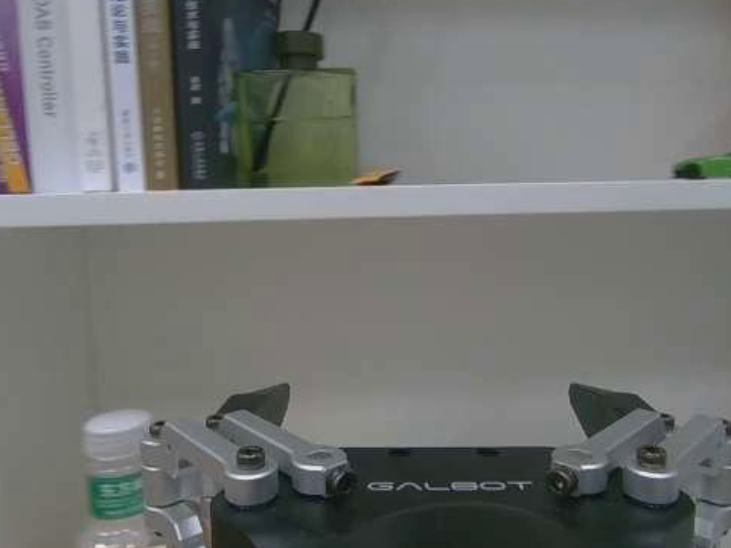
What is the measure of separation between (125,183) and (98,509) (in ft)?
0.67

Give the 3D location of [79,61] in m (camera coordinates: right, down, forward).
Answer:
(-0.177, -0.132, 0.379)

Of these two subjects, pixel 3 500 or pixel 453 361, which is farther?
pixel 453 361

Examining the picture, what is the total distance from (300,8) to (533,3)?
22.4cm

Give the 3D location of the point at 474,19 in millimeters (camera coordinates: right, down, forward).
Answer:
(105, -246, 566)

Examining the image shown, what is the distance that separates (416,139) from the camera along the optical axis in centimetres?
57.9

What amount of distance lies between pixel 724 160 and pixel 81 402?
22.38 inches

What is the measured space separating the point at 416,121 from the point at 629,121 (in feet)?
0.71

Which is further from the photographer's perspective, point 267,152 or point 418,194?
point 267,152

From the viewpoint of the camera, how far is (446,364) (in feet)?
2.00

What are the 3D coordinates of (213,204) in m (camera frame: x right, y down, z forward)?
(-0.084, -0.039, 0.341)

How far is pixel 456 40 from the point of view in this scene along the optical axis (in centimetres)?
56.8

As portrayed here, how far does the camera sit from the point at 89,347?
0.58 m

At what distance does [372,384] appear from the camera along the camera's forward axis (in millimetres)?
609

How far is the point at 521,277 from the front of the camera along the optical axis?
0.60 meters

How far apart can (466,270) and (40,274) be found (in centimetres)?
37.6

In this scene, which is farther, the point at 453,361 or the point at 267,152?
the point at 453,361

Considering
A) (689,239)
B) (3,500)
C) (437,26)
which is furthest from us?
(689,239)

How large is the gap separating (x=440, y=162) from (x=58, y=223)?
1.158ft

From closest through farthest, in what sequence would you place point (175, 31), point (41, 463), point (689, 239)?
point (175, 31), point (41, 463), point (689, 239)

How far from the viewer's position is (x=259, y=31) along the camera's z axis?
504 mm

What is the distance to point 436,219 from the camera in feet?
1.94

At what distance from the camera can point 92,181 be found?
0.39 m
